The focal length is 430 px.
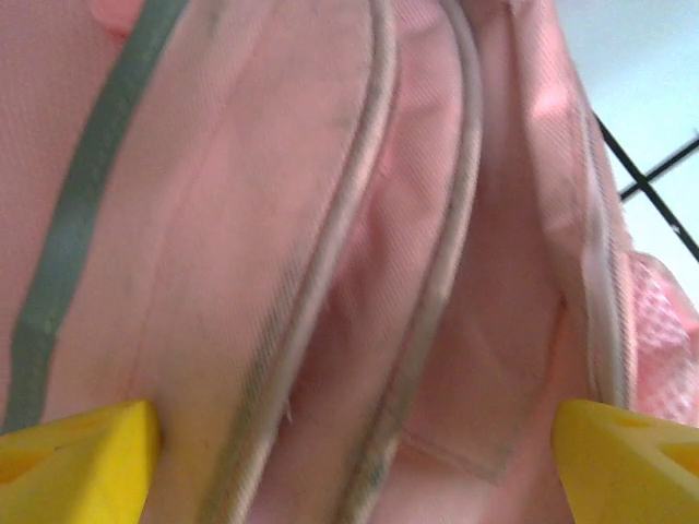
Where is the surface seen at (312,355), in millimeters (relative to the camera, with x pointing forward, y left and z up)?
(99, 8, -21)

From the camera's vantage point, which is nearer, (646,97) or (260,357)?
(260,357)

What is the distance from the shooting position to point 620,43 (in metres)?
0.17

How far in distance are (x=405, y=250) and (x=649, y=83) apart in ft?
0.49

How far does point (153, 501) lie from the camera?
0.09 m

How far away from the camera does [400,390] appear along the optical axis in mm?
95

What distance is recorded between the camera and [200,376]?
3.58 inches

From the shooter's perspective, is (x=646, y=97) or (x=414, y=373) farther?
(x=646, y=97)

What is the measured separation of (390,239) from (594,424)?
0.05m

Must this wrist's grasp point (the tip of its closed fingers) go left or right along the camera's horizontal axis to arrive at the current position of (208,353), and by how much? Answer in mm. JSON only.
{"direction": "left", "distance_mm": 31}

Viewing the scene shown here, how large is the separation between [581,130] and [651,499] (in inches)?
2.92

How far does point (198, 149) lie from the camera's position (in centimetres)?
10.0

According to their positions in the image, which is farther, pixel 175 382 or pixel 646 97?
pixel 646 97

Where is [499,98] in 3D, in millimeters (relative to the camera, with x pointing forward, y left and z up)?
(106, -37, 41)

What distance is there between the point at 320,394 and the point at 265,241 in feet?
0.12

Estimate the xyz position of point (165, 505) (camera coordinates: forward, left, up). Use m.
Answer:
(0.093, 0.040, -0.052)

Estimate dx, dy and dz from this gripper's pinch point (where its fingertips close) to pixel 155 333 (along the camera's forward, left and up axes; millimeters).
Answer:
(3, 44, 19)

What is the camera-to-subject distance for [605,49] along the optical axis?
0.17 metres

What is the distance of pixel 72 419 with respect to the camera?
79 millimetres

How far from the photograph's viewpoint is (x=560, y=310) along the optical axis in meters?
0.10

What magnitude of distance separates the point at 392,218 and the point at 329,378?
0.04 meters

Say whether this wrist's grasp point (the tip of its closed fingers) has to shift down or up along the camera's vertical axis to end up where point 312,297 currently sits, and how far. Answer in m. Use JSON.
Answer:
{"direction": "up", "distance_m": 0.028}

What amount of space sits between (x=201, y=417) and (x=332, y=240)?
46mm

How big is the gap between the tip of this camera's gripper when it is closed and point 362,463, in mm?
10

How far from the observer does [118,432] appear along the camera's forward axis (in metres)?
0.08
